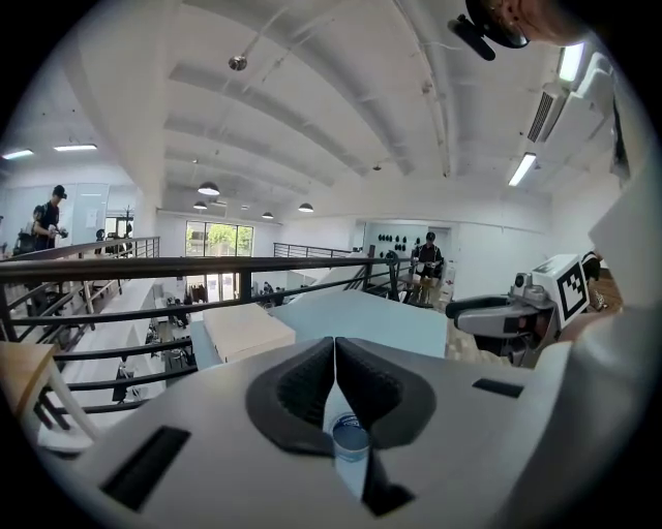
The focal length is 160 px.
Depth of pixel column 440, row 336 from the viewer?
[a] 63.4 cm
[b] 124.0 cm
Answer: a
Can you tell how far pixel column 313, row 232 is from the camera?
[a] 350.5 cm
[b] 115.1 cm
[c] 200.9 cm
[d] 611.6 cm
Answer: d
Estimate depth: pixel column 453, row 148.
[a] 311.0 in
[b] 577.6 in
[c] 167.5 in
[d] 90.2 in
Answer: d
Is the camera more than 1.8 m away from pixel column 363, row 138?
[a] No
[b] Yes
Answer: b
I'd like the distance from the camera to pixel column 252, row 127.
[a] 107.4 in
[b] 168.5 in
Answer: a
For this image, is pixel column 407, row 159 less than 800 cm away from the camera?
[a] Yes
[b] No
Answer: a
